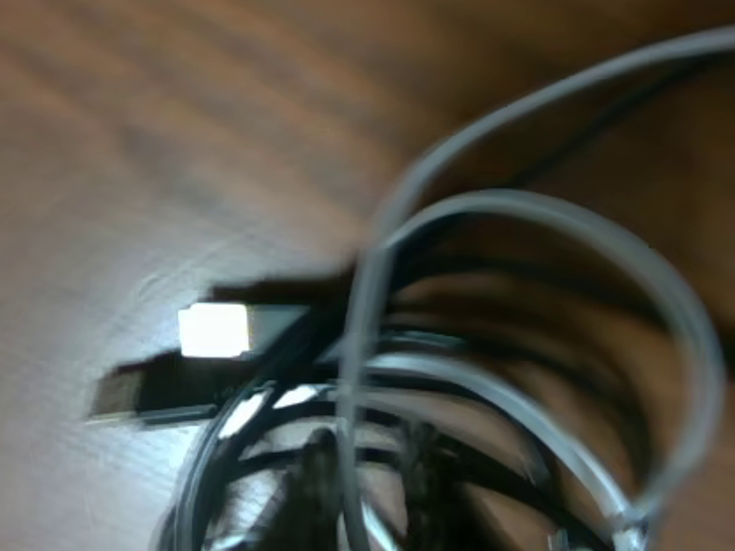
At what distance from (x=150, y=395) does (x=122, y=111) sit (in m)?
0.068

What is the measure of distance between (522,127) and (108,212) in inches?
3.91

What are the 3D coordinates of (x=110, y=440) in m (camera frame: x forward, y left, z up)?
(0.153, 0.070, -0.045)

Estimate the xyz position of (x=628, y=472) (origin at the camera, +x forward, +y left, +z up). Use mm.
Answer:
(147, -67, -51)

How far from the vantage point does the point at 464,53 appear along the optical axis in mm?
125

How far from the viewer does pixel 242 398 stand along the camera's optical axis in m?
0.135

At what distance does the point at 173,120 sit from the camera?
0.131m

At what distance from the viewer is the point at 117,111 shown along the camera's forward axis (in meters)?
0.132

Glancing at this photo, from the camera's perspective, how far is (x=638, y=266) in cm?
13.4

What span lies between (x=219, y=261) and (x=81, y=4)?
0.212ft

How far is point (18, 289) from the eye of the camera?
0.144 metres

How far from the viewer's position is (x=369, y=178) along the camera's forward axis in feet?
0.434

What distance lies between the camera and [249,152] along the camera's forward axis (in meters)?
0.132

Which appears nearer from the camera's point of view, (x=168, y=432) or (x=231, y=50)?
(x=231, y=50)

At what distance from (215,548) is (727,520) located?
0.136 meters

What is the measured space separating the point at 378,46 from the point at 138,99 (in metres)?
0.056

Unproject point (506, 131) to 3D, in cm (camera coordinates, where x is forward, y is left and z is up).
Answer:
(12.8, -3.1, 3.2)

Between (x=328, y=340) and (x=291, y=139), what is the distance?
1.86 inches

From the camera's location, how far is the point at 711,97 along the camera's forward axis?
124 mm
